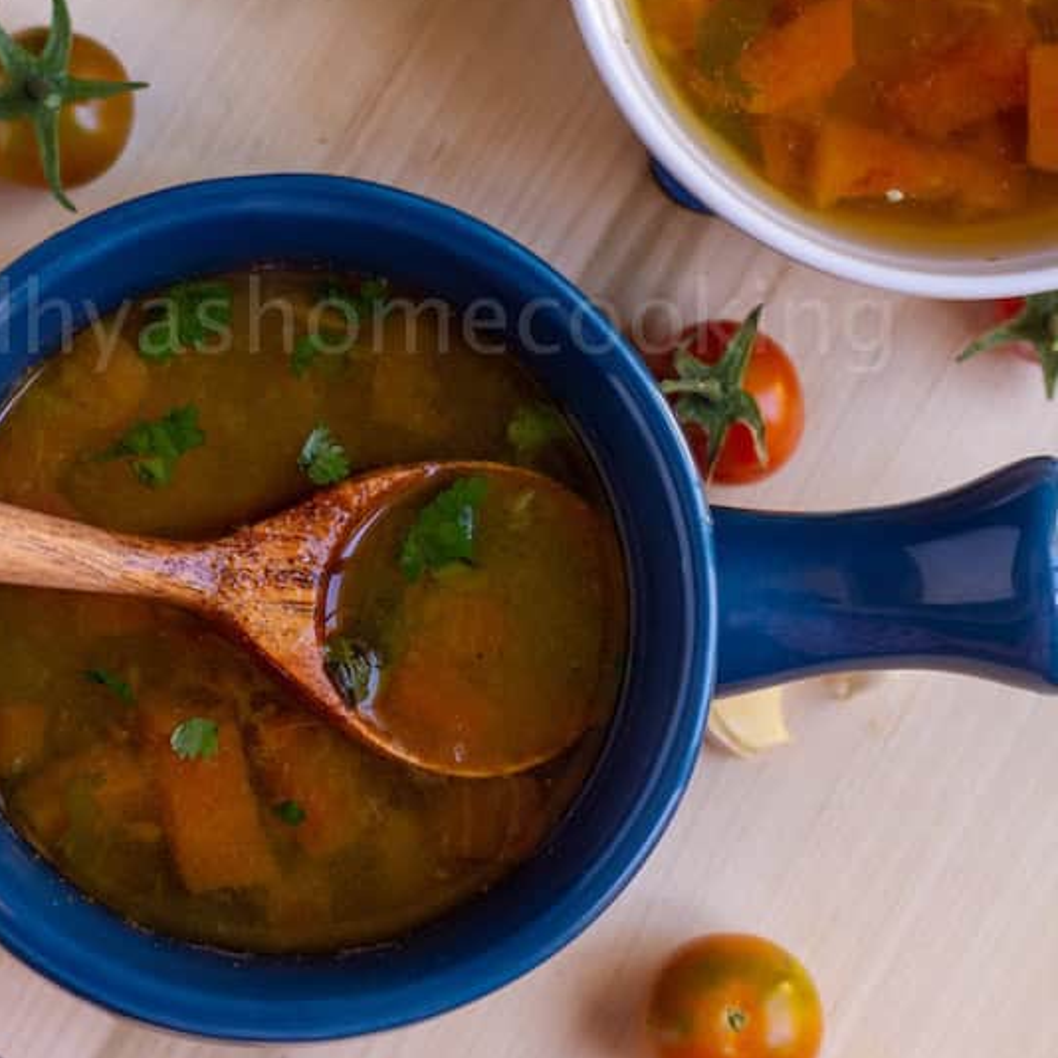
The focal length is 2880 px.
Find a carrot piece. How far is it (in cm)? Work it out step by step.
Location: (906, 171)
Edges: (815, 157), (1023, 189)
Size in pixels = sqrt((1023 - 815)**2 + (189 - 157)**2) = 210 px
Physical size ~ 2.9 cm
Distance from the camera = focal length * physical size / size in pixels = 2880 * 2.9 / 210 = 39.8 cm
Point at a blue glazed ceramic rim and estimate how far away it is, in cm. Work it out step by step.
Location: (488, 918)
Edges: (286, 175), (304, 1037)
Size in pixels = sqrt((304 - 286)**2 + (1037 - 175)**2) = 862 px
Physical size ~ 11.3 cm
Distance from the camera = focal length * physical size / size in pixels = 2880 * 11.3 / 862 = 37.8 cm
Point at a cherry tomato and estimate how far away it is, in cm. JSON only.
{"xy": [46, 104], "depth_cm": 39.2}
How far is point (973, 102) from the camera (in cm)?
39.3
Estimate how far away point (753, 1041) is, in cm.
40.0
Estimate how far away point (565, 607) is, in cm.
39.0
